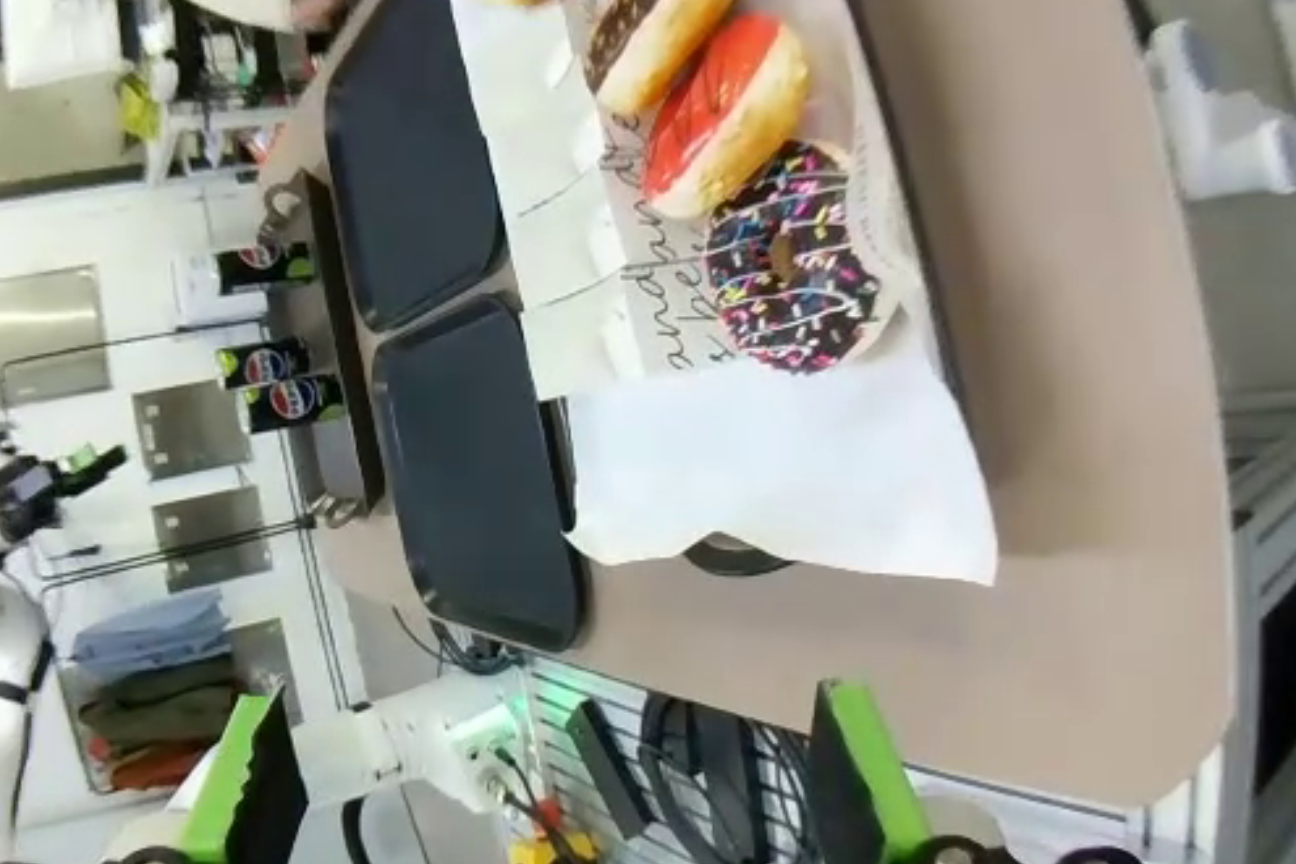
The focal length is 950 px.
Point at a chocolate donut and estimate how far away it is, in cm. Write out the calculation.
Position in the image: (794, 286)
Opposite edges: (761, 172), (820, 371)
Apparent size = √((820 - 761)² + (371 - 172)²) = 208 px
Actual size ≈ 7.9 cm
Distance from the camera = focal length · actual size / apparent size = 950 · 7.9 / 208 = 36.1 cm
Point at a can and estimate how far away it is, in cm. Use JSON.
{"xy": [265, 360], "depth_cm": 105.0}
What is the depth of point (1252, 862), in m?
0.40
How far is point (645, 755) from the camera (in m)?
0.88
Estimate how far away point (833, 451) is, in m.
0.38
